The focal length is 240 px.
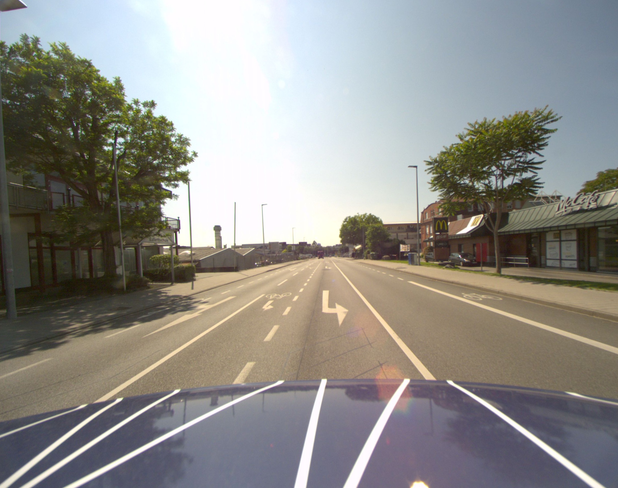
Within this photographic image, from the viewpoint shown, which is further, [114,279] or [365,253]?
[365,253]

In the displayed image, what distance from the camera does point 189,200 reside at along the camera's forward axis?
59.9 ft

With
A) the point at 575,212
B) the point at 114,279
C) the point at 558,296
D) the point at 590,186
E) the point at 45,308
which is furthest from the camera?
the point at 590,186

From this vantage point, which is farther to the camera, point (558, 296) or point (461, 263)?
point (461, 263)

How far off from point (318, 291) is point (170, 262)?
11807 millimetres

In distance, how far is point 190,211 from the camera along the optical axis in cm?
1828

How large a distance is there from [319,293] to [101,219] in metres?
10.9

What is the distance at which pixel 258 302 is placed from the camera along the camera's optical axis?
9.10 m

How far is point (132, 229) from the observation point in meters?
13.8

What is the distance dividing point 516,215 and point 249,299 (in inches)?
1029

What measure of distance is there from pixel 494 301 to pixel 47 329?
13008mm

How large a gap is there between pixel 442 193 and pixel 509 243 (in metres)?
14.4

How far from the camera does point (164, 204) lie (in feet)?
50.5

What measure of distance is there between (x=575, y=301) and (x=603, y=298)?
998mm

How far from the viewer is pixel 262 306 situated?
8.26 m

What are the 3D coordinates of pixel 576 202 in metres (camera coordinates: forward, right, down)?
(16.17, 18.83, -2.94)

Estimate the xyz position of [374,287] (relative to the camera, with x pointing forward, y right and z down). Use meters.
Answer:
(11.23, 3.13, 2.07)

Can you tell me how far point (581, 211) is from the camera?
1599 centimetres

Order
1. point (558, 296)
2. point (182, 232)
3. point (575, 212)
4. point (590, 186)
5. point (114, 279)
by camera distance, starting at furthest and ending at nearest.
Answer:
point (590, 186) > point (182, 232) > point (575, 212) > point (114, 279) > point (558, 296)

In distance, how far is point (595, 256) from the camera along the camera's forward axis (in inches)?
607

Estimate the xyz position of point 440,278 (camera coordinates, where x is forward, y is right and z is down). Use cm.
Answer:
(1303, 735, 192)

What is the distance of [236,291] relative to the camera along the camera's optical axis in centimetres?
1288

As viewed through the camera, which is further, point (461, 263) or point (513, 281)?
point (461, 263)
